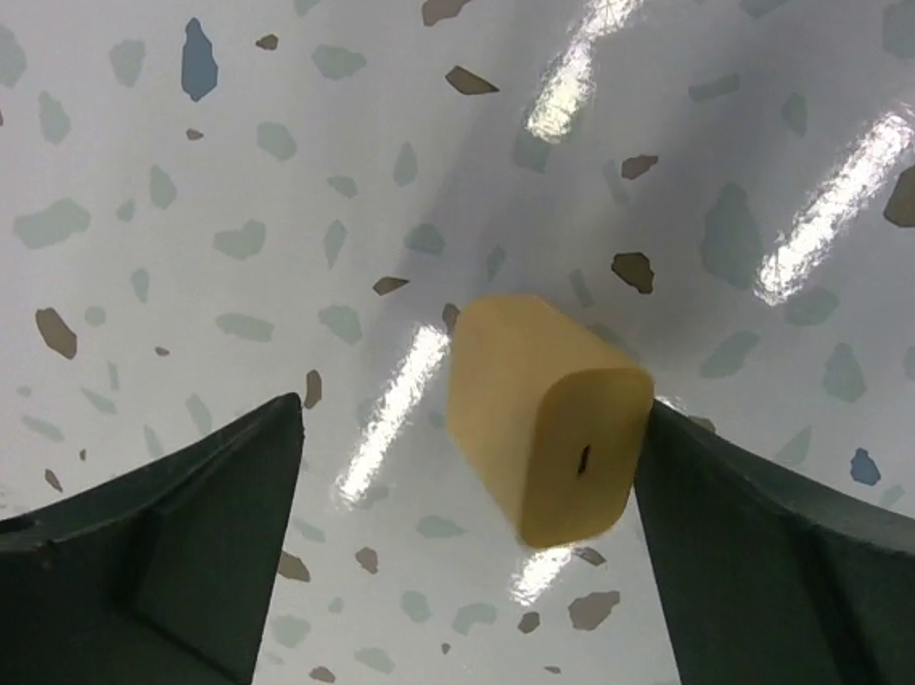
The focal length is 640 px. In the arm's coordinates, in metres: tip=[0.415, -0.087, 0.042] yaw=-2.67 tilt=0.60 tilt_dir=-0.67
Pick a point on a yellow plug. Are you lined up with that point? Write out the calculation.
Yellow plug: at (550, 417)
Where the gripper would land if lowered vertically: (466, 408)
Gap right in the image ≈ 0.023 m
Gap up in the image ≈ 0.011 m
Image right, in the arm's axes = (cos(yaw), sin(yaw)) = (cos(-2.67), sin(-2.67)) = (-0.891, -0.454)
Image up, in the arm's axes = (-sin(yaw), cos(yaw)) = (0.454, -0.891)
Move = gap right * image right + gap up * image up = 0.023 * (-0.891, -0.454) + 0.011 * (0.454, -0.891) = (-0.015, -0.020) m
New position = tip + move = (0.415, -0.087) + (-0.015, -0.020) = (0.400, -0.107) m
Distance to move = sqrt((-0.015)^2 + (-0.020)^2) = 0.025 m
Lined up (within 0.02 m)? 0.025 >= 0.02, so no
